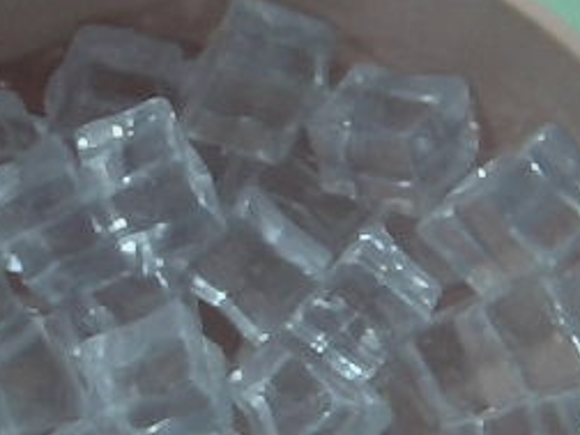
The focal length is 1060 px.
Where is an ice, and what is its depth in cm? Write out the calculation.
Position in the image: (258, 79)
Edges: (232, 152), (284, 7)
Size in pixels = √((284 − 232)² + (152 − 7)²) = 154 px
Actual size ≈ 2.9 cm
Distance = focal length × actual size ÷ size in pixels = 1060 × 2.9 ÷ 154 = 20.0 cm
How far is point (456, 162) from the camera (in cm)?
20.1
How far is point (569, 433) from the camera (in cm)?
20.5
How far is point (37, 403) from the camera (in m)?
0.206
